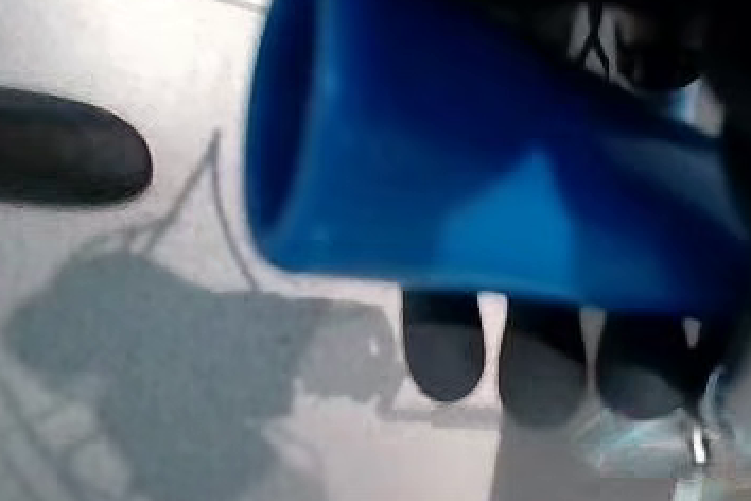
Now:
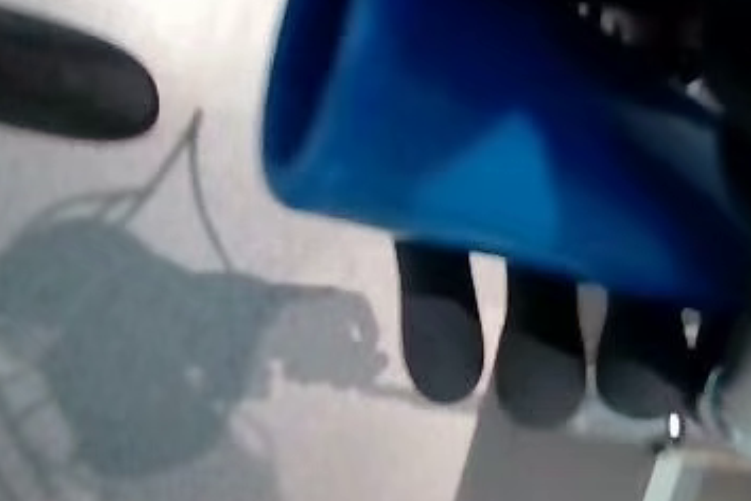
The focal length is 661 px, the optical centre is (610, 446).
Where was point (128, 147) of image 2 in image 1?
[130, 202]
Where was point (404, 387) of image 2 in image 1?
[425, 400]
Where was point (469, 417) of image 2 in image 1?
[492, 431]
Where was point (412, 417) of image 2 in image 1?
[439, 432]
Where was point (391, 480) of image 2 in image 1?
[420, 498]
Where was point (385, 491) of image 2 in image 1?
out of view
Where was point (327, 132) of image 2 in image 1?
on the gripper
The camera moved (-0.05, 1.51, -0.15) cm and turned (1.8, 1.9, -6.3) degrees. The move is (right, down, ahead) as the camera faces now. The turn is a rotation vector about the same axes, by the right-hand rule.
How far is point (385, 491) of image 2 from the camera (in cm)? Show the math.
Same point in image 1: out of view, so can't triangulate
Depth by eye ≈ 61.5 cm
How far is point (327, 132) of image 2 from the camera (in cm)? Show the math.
Same point in image 1: it moves with the camera, so can't triangulate
Depth by eye ≈ 7.0 cm
